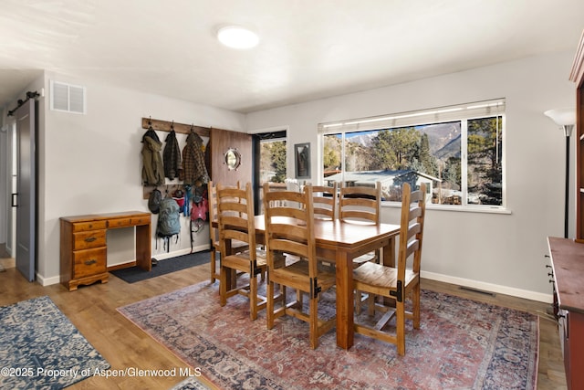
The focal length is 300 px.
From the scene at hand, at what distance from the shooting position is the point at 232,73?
3396 millimetres

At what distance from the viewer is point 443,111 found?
11.3 feet

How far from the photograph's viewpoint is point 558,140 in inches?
110

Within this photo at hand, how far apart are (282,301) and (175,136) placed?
9.67 feet

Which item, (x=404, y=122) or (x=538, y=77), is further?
(x=404, y=122)

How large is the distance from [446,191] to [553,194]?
3.13 feet

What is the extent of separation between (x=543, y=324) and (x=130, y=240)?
455cm

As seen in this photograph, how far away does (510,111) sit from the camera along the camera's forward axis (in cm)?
301

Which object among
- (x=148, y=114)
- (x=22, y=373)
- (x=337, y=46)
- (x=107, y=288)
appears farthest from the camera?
(x=148, y=114)

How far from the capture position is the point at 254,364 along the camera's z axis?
191cm

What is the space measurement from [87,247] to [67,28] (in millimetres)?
2102

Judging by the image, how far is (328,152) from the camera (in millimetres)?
4539

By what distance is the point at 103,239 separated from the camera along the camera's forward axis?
3.36 meters

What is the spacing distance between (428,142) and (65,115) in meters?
4.22

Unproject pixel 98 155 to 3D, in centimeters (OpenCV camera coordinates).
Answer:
(-238, -48, 371)

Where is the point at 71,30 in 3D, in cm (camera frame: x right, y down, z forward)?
(-173, -129, 238)

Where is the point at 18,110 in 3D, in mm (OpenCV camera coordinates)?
(-3373, -1036, 3736)

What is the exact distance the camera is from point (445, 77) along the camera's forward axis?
338 cm

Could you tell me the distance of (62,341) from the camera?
2.18m

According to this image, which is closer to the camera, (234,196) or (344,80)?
(234,196)

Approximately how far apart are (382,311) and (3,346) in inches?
111

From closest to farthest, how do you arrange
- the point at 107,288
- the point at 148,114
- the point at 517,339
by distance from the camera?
1. the point at 517,339
2. the point at 107,288
3. the point at 148,114

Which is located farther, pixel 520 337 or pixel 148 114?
pixel 148 114
